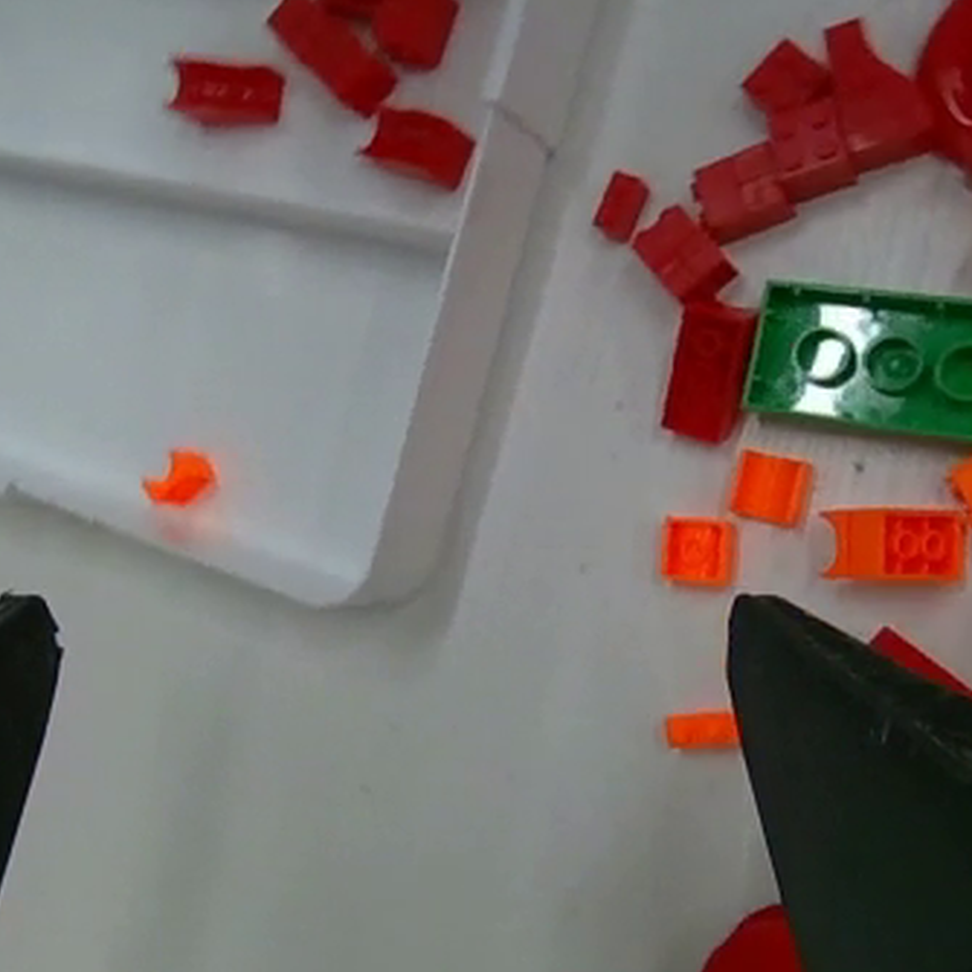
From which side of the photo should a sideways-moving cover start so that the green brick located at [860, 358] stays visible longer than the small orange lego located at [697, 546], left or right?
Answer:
Left
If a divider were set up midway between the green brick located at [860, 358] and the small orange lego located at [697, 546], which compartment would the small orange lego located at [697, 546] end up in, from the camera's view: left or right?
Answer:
Left
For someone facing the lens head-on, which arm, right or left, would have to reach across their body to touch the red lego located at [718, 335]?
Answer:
Right
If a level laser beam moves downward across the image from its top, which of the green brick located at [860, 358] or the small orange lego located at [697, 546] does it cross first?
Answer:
The green brick
